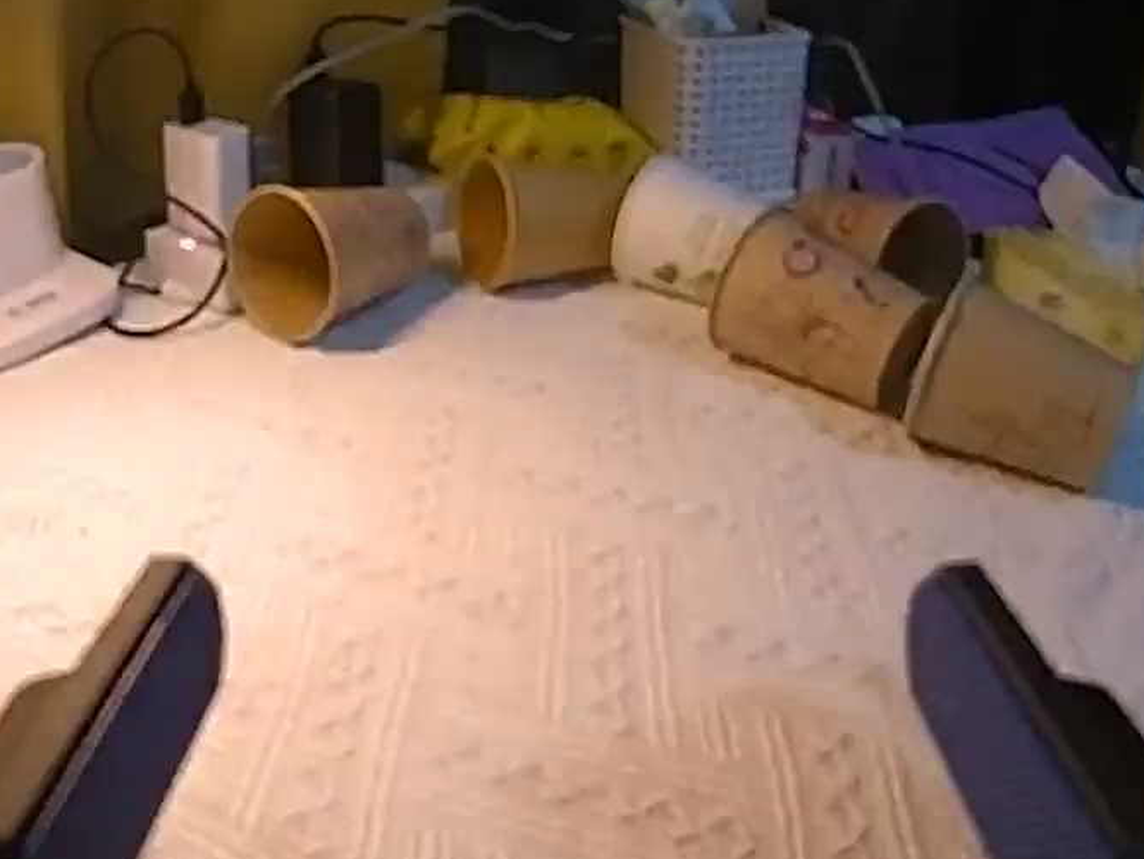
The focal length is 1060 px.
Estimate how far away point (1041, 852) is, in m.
0.074
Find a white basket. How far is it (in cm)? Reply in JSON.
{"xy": [719, 104], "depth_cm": 65.3}
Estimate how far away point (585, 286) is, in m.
0.569
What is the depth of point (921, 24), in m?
1.224
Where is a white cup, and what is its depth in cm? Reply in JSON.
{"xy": [682, 221], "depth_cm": 52.5}
